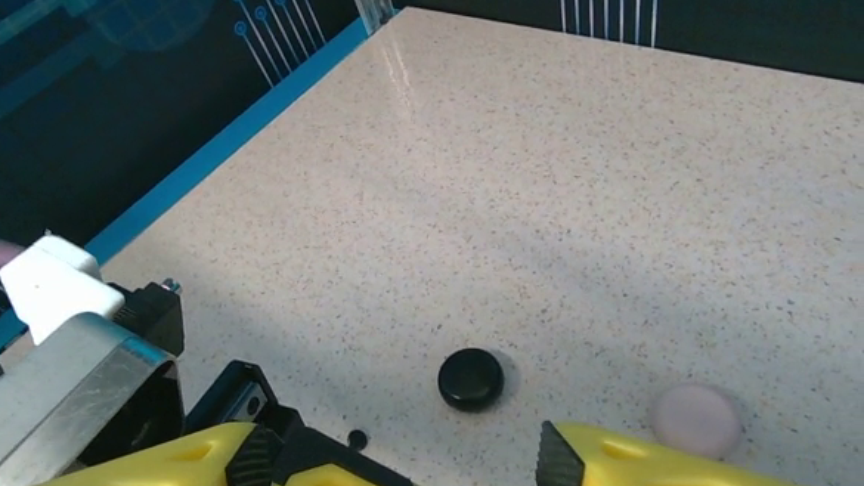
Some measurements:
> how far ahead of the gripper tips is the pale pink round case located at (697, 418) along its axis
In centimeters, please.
20.5
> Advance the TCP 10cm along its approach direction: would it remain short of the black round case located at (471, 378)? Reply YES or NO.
YES
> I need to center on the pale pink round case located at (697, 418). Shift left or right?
right
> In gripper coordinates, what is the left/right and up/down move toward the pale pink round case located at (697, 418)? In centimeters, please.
right: 18.8, down: 18.9
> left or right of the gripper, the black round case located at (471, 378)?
right
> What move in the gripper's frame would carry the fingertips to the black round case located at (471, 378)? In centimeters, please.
right: 5.4, down: 20.7, forward: 26.4
